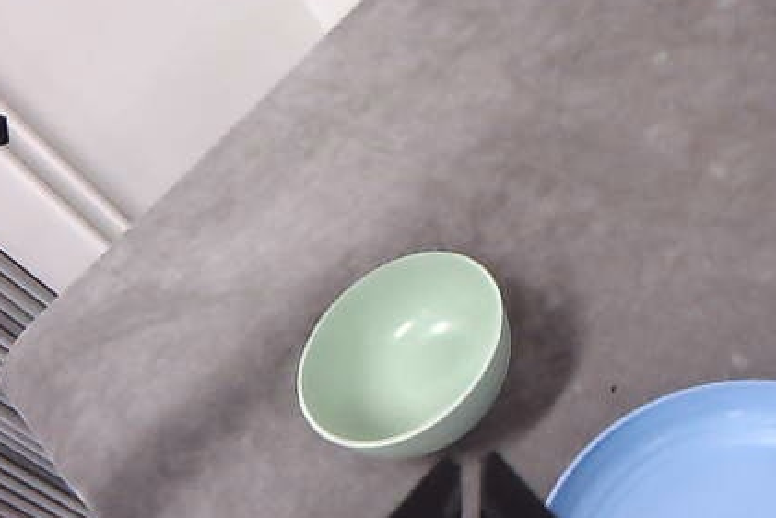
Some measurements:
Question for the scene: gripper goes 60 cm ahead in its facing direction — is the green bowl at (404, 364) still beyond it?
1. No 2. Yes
1. No
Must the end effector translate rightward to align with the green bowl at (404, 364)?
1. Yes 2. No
2. No
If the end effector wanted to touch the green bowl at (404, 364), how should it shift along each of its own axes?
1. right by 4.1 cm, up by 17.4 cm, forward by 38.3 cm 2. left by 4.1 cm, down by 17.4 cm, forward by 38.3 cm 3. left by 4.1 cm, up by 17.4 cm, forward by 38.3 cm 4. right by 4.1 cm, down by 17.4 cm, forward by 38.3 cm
2. left by 4.1 cm, down by 17.4 cm, forward by 38.3 cm
